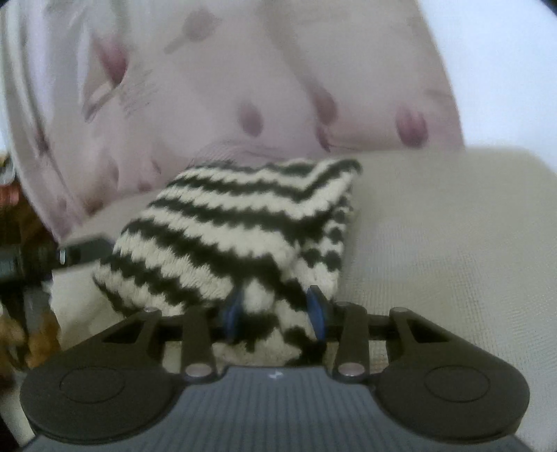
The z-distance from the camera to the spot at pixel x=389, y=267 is 185 mm.
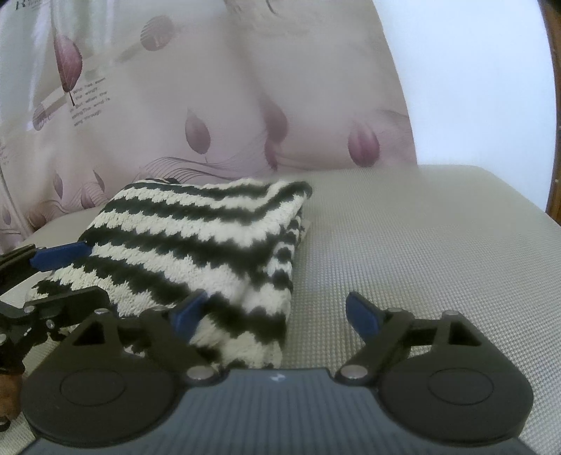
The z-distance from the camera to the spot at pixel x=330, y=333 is 151 mm.
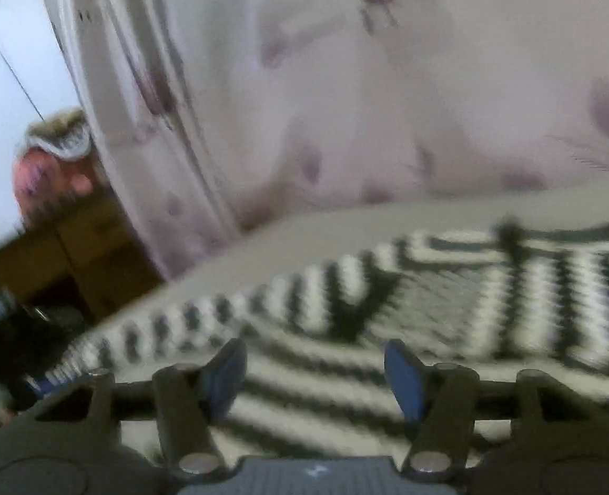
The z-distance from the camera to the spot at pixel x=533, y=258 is 300 mm.
